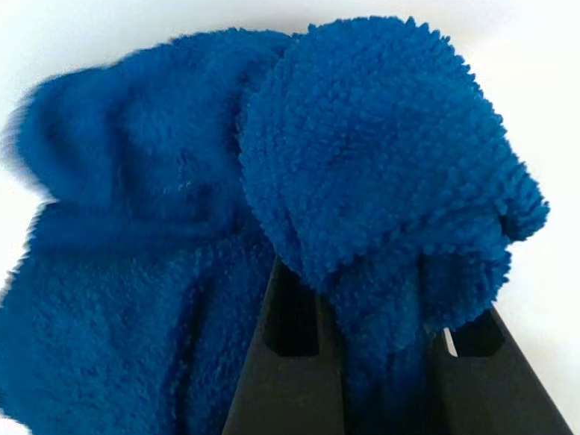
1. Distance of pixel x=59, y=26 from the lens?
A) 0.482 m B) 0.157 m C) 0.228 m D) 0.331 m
B
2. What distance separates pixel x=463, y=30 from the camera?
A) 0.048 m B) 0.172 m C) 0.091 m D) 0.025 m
B
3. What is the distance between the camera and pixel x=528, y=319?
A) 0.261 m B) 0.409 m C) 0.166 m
C
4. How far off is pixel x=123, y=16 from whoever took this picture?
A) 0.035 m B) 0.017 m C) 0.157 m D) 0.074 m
C
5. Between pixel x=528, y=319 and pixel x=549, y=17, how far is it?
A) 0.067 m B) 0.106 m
B
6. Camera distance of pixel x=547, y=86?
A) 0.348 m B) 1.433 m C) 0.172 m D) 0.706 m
C
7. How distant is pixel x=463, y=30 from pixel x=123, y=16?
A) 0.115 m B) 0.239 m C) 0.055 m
A
